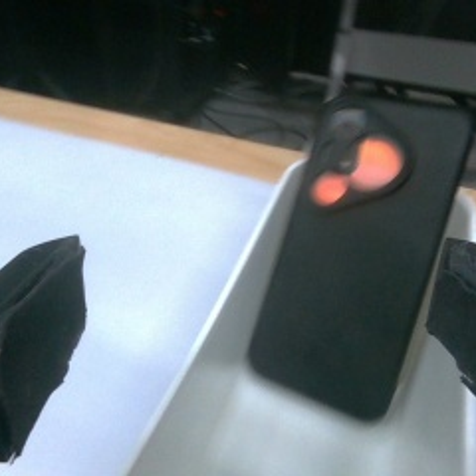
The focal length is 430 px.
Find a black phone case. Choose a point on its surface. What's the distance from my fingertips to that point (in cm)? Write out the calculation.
Where the fingertips would meet: at (247, 261), depth: about 11.2 cm
Black phone case: at (346, 288), depth: about 21.4 cm
Ahead = object depth - fingertip depth = 21.4 - 11.2 = 10.2 cm
Right of the fingertips: about 5.7 cm
Down from the fingertips: about 1.9 cm
Total distance = sqrt(ahead^2 + right^2 + down^2) = sqrt(10.2^2 + 5.7^2 + 1.9^2) = 11.8 cm
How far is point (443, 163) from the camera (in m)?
0.202
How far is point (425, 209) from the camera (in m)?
0.203
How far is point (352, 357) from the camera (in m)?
0.212
